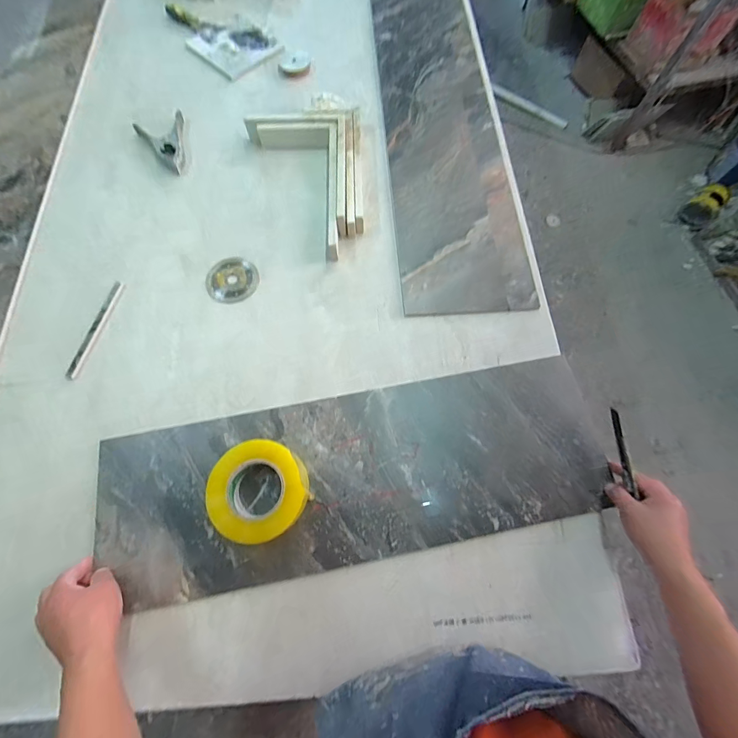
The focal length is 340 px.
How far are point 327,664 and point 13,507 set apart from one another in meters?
0.53

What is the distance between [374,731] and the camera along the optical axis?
0.34m

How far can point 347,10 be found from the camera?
912mm

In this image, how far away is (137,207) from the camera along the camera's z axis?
0.71m

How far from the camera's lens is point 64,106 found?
790mm

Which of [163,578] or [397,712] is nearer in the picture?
[397,712]

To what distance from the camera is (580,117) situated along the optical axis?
6.676 ft

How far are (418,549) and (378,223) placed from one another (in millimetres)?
604

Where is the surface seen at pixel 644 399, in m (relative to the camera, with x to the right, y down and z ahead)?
(1.139, 0.124, 1.413)

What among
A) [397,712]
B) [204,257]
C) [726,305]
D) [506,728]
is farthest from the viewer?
[726,305]

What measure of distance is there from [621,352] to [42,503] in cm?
214.1

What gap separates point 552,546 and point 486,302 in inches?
16.58

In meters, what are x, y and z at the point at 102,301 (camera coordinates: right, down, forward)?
(-0.497, -0.125, 0.638)

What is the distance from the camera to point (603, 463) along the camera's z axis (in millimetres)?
552

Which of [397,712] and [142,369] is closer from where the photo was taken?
[397,712]

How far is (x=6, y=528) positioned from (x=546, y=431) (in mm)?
855

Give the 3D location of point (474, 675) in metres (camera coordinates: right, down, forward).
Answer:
(0.092, 0.268, 0.300)

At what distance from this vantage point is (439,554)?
0.51 metres

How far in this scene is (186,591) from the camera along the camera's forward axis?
49.4 cm

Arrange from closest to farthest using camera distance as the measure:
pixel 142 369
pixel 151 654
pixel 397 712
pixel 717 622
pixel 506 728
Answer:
pixel 506 728 < pixel 397 712 < pixel 717 622 < pixel 151 654 < pixel 142 369

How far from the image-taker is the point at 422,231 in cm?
69.5

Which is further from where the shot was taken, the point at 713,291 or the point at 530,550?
the point at 713,291

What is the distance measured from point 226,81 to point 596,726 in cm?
123.4
